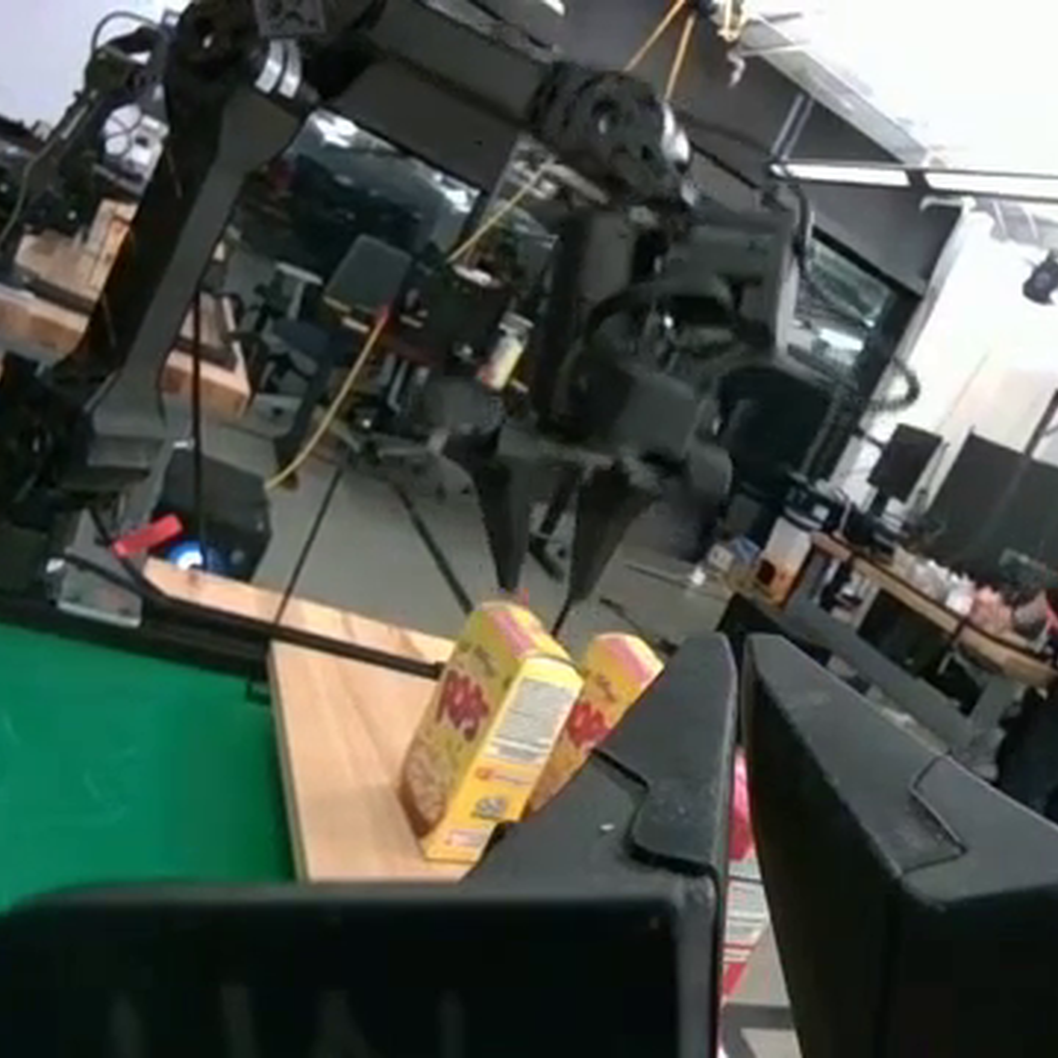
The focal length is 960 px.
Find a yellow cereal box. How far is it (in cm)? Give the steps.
Position in the image: (509, 680)
Endpoints: (428, 856), (538, 623)
Size in the image = sqrt((538 - 428)^2 + (856 - 623)^2) = 258 px
True size: about 13.5 cm
Distance from the camera = focal length * true size / size in the image = 960 * 13.5 / 258 = 50.2 cm
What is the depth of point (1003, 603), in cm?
341.6
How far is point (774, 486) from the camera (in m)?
5.373
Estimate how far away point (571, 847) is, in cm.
6.2
